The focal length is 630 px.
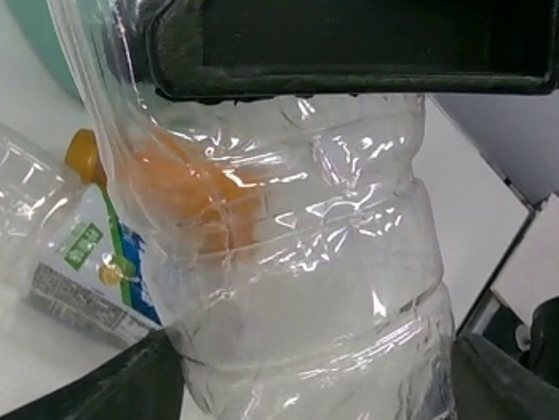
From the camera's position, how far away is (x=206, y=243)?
4.98 inches

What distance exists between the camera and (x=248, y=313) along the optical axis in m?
0.128

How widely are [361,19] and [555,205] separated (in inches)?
24.67

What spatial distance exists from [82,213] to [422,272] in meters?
0.234

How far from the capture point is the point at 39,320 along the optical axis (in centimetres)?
35.9

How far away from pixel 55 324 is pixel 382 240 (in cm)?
27.8

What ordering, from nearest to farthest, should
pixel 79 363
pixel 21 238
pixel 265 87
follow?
pixel 265 87
pixel 21 238
pixel 79 363

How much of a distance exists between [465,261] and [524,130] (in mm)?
194

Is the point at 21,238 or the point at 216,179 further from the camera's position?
the point at 21,238

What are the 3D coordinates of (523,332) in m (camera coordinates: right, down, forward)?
(0.220, 0.110, 0.538)

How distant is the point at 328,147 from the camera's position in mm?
130

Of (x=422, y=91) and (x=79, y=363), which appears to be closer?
(x=422, y=91)

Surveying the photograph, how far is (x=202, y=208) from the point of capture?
0.406 feet

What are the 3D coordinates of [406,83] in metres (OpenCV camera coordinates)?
(0.023, -0.023, 0.116)

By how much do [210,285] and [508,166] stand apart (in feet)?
2.077

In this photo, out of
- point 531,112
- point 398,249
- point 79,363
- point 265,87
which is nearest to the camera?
point 265,87

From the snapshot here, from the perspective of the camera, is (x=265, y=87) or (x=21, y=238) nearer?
(x=265, y=87)

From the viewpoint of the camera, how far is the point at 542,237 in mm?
633

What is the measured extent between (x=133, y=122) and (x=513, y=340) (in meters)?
0.499

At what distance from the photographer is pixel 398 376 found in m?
0.135

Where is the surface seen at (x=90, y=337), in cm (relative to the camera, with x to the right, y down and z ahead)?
(-10.7, 7.3, 36.1)

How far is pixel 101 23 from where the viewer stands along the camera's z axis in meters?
0.114

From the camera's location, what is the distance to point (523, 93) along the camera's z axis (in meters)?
0.119
